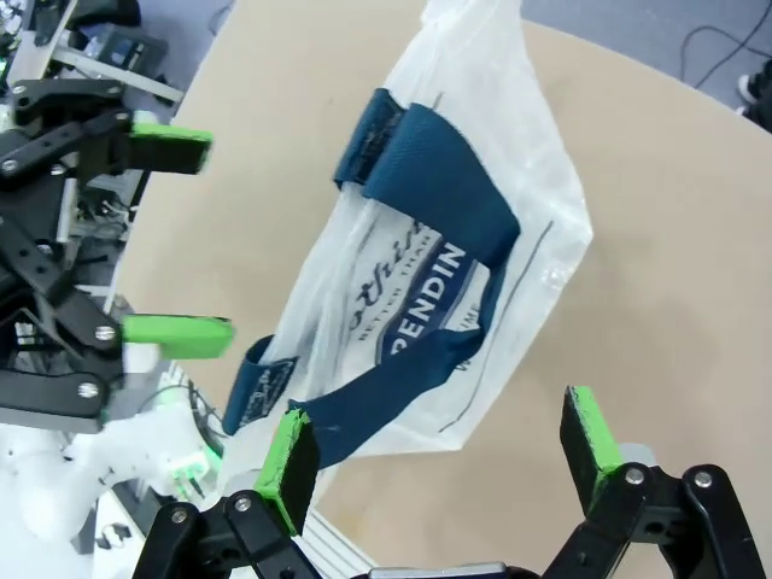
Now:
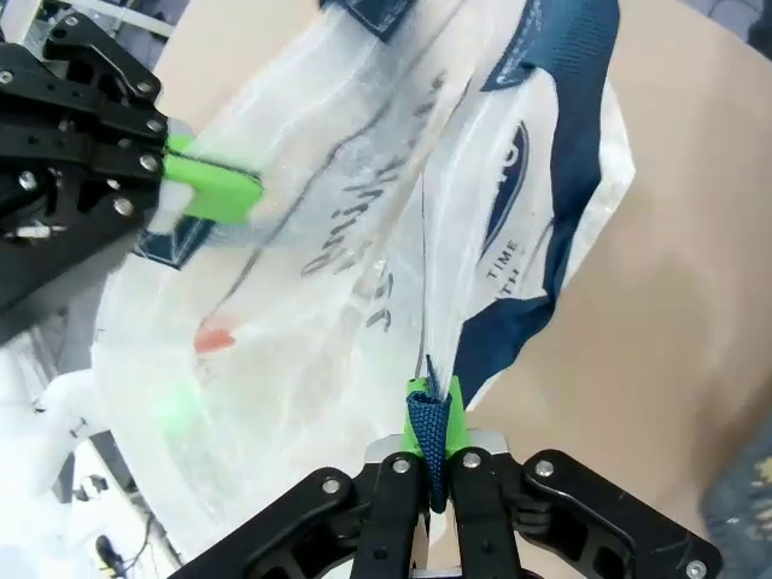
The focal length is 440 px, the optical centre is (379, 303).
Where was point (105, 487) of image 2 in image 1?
[128, 535]
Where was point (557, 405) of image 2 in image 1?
[543, 433]
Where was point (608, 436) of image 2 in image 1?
hidden
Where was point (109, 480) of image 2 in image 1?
[132, 528]
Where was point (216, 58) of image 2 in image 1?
[223, 131]
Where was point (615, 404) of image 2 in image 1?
hidden
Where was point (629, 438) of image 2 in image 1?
hidden
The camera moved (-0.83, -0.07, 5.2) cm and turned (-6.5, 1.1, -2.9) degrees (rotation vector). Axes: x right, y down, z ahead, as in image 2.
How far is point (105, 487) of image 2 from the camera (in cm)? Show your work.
Same point in image 1: (128, 535)
Lens distortion: too large to triangulate
Depth ≈ 79.8 cm
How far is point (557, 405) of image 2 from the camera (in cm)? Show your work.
Same point in image 1: (543, 433)
Lens distortion: too large to triangulate
Depth ≈ 33.2 cm
